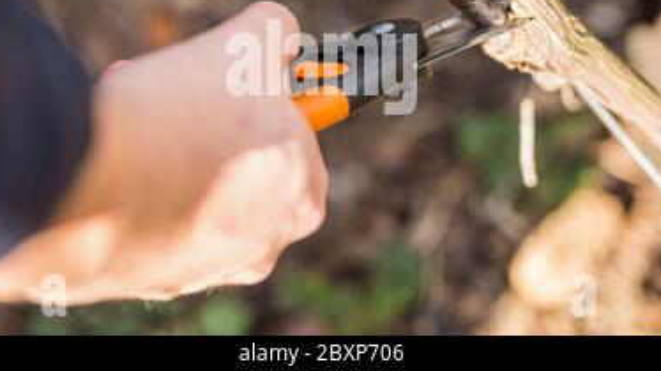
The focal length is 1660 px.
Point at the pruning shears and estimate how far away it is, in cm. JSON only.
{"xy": [377, 64], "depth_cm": 64.3}
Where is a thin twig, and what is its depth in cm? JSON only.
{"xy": [527, 143], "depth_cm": 70.9}
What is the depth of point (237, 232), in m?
0.59
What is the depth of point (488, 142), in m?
1.02
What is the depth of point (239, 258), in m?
0.60
